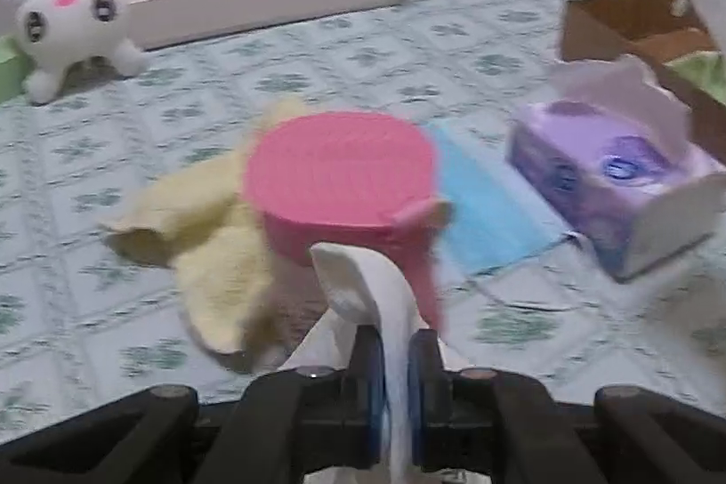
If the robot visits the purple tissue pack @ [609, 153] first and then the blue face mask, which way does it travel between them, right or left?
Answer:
left
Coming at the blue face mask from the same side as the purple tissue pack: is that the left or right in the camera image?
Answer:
right
